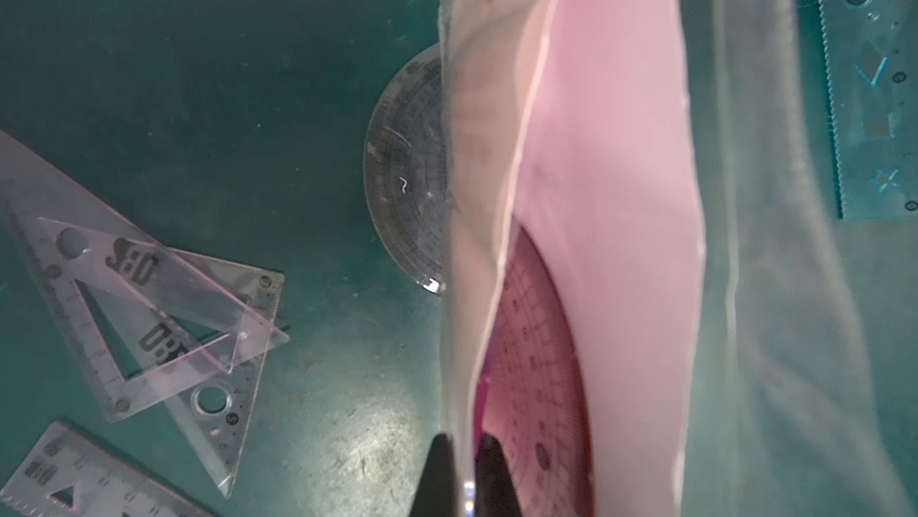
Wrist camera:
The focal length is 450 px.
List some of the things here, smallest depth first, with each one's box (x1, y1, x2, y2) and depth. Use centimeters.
1. clear ruler: [126, 250, 284, 498], 16.0 cm
2. clear protractor: [363, 44, 448, 293], 16.5 cm

